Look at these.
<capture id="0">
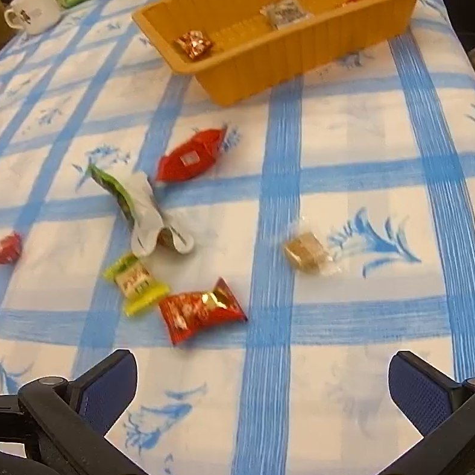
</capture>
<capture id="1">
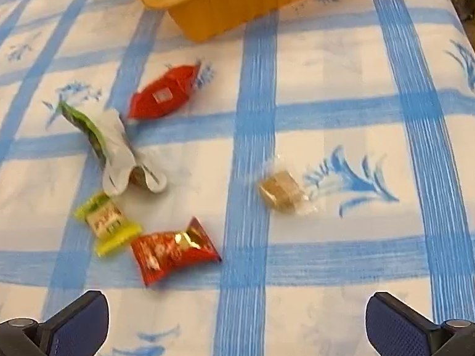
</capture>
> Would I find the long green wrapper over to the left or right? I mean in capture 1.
left
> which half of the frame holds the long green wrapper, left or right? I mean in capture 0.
left
